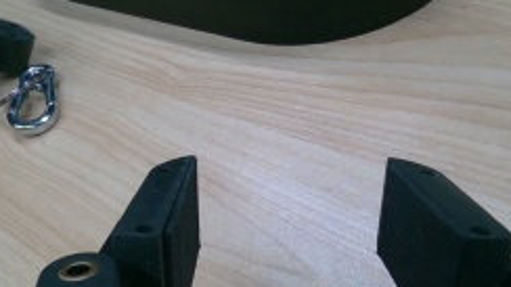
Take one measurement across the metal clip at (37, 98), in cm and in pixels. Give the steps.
Physical span ≈ 3.4 cm
Endpoints: (13, 127), (56, 78)
Apparent span = √((56 - 13)² + (127 - 78)²) = 65 px
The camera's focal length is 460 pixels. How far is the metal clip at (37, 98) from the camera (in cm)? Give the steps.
Distance from the camera = focal length × physical span / apparent span = 460 × 3.4 / 65 = 24.1 cm
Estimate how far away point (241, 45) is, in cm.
22.7
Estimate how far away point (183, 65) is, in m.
0.228
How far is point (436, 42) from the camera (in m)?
0.197
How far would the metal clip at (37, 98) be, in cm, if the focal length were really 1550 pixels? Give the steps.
Distance from the camera = focal length × physical span / apparent span = 1550 × 3.4 / 65 = 81.1 cm
